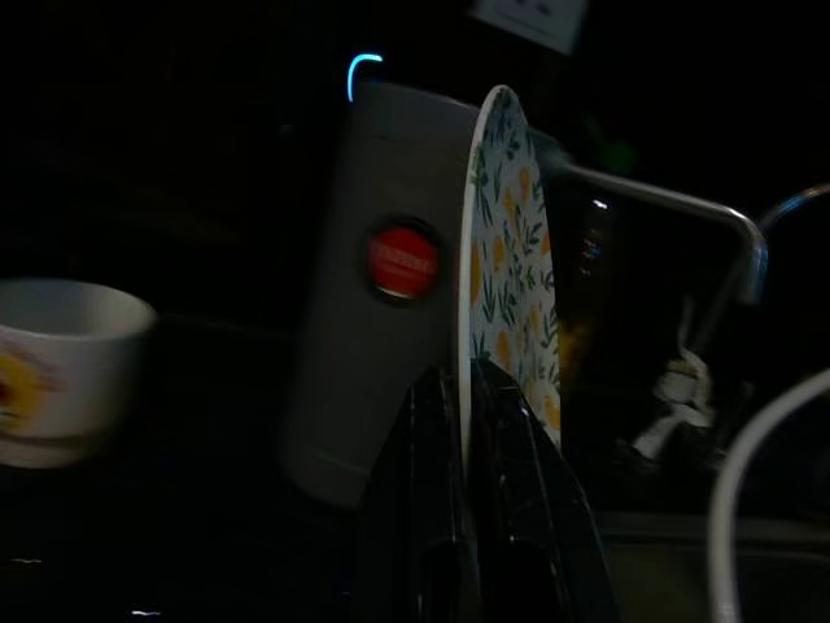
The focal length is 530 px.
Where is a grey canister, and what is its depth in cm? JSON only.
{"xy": [378, 287], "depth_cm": 26.8}
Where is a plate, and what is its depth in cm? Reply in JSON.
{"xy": [512, 260], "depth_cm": 19.2}
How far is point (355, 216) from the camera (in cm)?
26.8
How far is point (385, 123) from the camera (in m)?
0.25
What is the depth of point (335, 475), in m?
0.30
